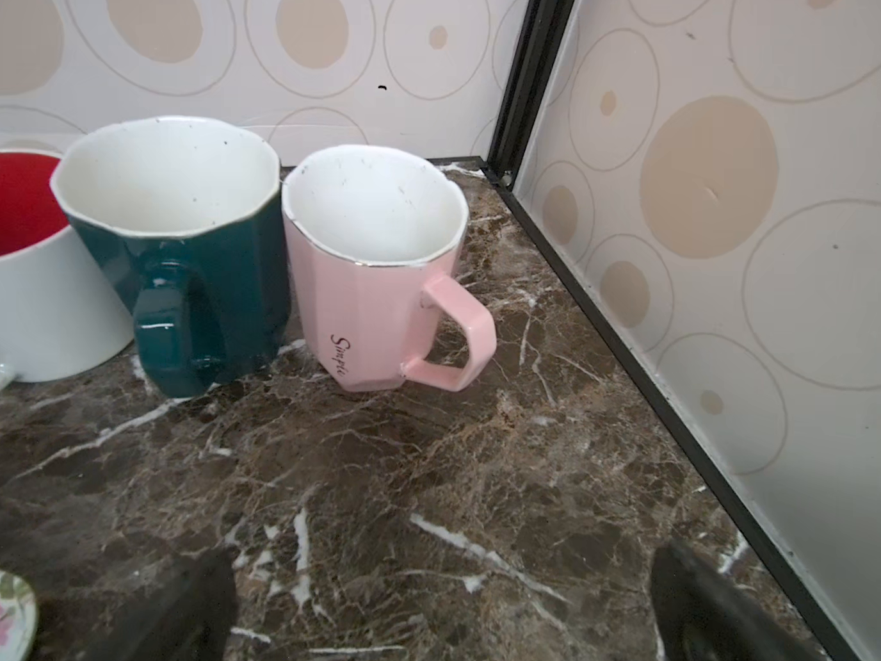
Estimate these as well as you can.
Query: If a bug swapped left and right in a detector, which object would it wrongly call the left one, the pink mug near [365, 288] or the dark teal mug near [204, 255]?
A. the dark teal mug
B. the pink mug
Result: B.
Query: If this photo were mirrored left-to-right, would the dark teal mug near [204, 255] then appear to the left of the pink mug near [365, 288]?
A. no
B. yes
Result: A.
